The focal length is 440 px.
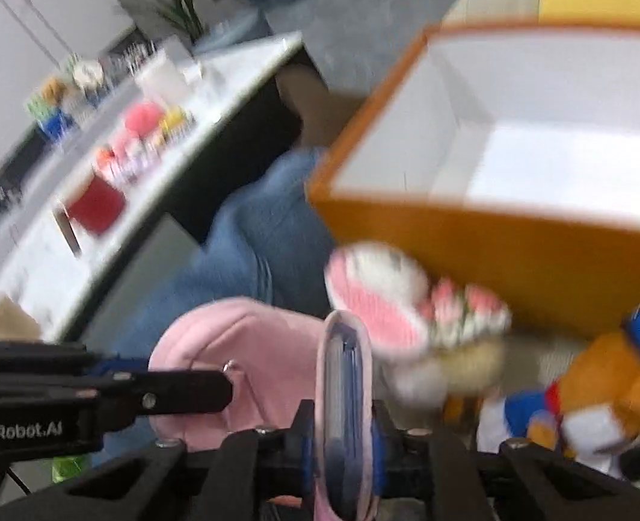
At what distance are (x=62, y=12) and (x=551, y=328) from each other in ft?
8.258

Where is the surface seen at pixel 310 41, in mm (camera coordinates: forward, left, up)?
(1943, 55, 1025)

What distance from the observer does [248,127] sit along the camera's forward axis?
0.832 meters

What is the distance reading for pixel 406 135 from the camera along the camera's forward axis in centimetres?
35.0

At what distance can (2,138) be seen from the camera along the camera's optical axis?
1786 millimetres

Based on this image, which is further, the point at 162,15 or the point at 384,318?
the point at 162,15

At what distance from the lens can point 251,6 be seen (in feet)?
8.645

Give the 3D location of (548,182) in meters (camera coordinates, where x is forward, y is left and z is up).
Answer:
(0.338, -0.187, 0.068)

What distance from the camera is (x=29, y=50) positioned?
5.708ft

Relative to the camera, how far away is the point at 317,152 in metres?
0.453

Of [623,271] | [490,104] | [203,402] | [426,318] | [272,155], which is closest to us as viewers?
[203,402]

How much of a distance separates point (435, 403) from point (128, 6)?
2588 millimetres

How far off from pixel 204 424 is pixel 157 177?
2.177ft

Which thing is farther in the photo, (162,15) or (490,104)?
(162,15)

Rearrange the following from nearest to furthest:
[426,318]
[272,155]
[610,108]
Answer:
[426,318] → [610,108] → [272,155]

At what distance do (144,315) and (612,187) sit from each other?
1.243ft

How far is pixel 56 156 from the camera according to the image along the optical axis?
185.6 centimetres

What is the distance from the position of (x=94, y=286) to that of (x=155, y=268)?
0.118m

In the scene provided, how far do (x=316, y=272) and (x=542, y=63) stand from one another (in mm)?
264

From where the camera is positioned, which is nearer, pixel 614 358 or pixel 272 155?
pixel 614 358

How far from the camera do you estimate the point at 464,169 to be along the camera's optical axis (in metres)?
0.392

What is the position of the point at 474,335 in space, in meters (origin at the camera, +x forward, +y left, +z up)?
(0.228, -0.082, -0.039)

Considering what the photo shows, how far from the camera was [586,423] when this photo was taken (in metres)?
0.173
